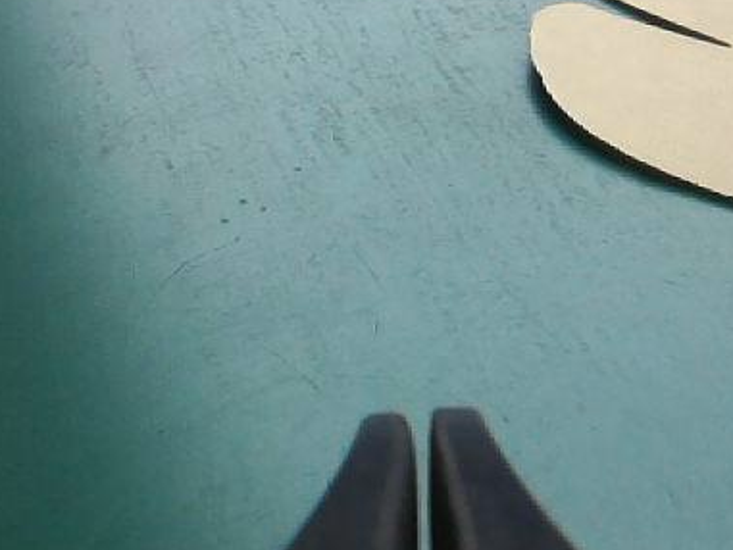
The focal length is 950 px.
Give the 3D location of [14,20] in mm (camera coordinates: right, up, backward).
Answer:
(-193, 141, -531)

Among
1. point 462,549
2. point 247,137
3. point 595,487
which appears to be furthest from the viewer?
point 247,137

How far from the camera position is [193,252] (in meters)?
0.392

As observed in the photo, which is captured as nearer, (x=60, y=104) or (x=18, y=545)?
(x=18, y=545)

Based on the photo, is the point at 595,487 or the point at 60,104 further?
the point at 60,104

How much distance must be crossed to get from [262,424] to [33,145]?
0.663 ft

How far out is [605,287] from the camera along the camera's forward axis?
1.186ft

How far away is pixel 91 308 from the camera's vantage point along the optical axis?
0.374 metres

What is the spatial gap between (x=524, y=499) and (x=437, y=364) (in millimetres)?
248

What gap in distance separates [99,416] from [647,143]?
10.06 inches

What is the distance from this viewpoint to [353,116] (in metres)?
0.449

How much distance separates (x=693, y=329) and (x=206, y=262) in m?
0.190

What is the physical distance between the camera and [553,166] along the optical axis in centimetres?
41.3

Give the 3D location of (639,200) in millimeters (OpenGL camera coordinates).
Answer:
(114, 31, -393)

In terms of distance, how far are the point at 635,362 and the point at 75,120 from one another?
287 millimetres

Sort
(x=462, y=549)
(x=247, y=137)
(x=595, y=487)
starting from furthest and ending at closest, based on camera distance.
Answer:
1. (x=247, y=137)
2. (x=595, y=487)
3. (x=462, y=549)

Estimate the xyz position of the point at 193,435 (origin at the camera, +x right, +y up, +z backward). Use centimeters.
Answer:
(-5.8, -5.4, -32.9)

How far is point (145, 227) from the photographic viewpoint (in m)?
0.404

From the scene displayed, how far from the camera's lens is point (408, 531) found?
0.321ft

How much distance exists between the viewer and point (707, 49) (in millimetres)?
465

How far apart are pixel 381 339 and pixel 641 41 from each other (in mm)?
231

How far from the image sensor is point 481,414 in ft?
1.066
